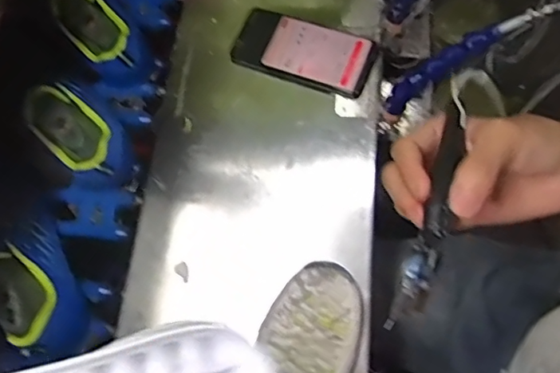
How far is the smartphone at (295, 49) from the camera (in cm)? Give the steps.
Edge pixels: (239, 33), (370, 73)
True span across the line of sight ~ 15.6 cm
Span in the image = sqrt((370 - 239)**2 + (73 - 33)**2) = 137 px
Focal length ~ 550 px
Distance = focal length * true span / span in the image = 550 * 15.6 / 137 = 62.6 cm
